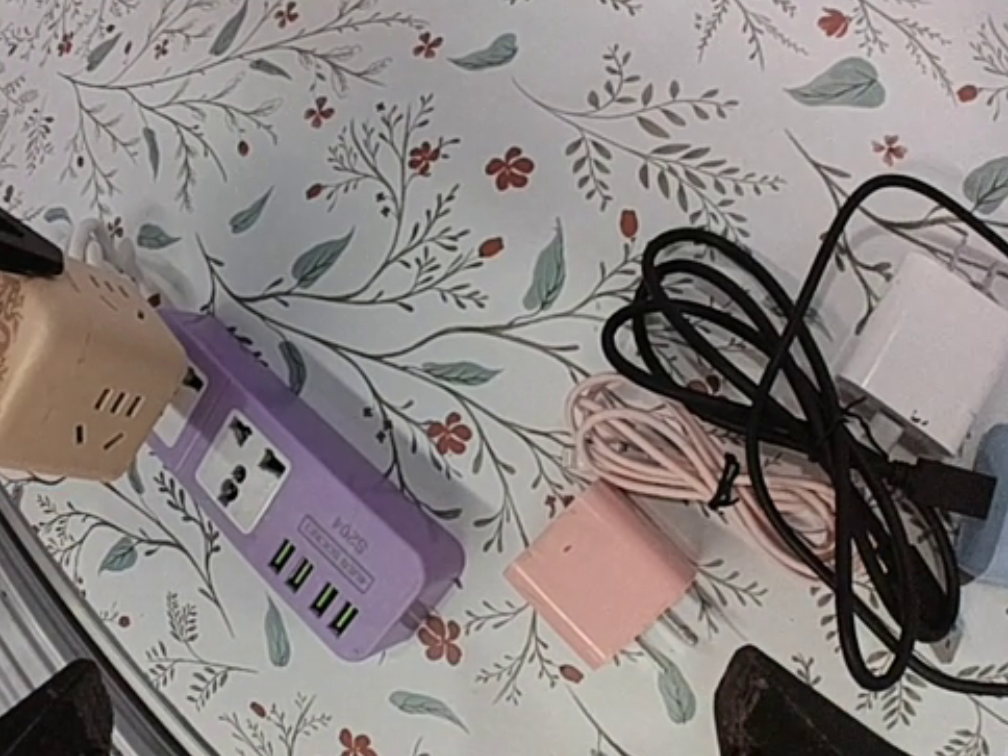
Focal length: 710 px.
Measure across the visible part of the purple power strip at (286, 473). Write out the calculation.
Real size ≈ 5.4 cm
Edge pixels: (228, 537), (328, 428)
Size in the image = √((328 − 228)² + (537 − 428)²) = 148 px
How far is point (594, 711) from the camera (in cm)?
20.8
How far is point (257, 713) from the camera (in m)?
0.27
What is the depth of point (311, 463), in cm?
23.4
